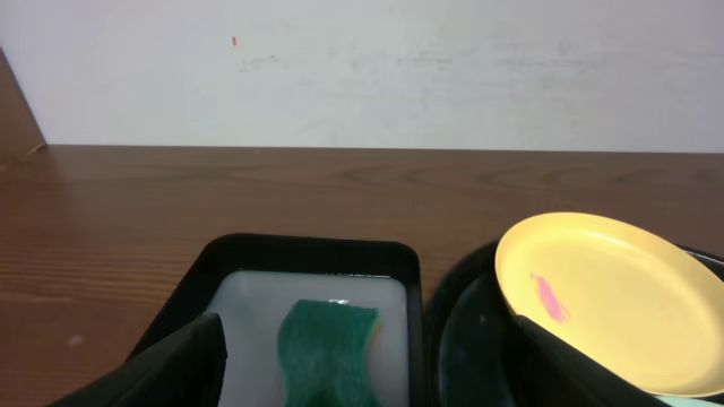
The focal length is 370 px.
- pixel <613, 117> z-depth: 58.3 cm
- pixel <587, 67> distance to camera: 54.7 cm
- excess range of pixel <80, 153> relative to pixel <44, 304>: 27.5 cm
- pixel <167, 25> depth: 51.8 cm
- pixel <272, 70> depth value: 55.1 cm
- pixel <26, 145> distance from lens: 57.9 cm
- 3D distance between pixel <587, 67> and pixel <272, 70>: 47.4 cm
